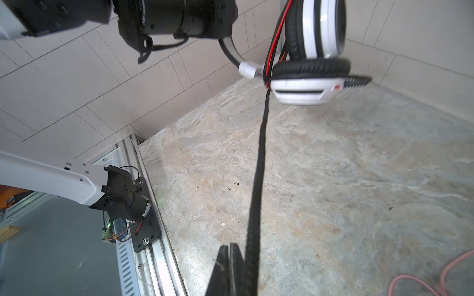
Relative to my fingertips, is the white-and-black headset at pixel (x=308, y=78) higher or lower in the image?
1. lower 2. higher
2
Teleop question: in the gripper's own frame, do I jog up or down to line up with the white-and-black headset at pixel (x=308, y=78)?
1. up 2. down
1
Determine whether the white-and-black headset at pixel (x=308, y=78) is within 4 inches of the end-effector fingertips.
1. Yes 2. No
2
